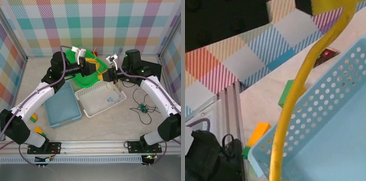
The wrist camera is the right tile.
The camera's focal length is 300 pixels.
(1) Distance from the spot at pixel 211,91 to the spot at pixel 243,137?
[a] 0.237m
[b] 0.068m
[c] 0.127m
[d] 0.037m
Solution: a
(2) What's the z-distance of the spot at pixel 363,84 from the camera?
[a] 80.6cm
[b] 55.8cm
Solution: b
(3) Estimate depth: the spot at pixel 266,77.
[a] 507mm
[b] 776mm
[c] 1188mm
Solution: b
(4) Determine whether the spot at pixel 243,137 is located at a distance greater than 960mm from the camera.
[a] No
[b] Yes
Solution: a
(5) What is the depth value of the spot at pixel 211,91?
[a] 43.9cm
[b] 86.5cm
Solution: b
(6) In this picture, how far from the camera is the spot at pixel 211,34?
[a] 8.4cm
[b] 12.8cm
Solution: b
